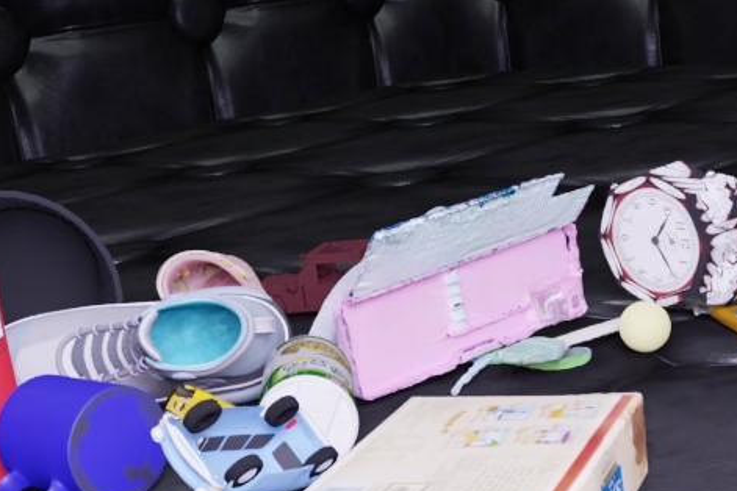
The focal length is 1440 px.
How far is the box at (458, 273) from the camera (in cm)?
110.8
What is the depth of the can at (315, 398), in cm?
100.2
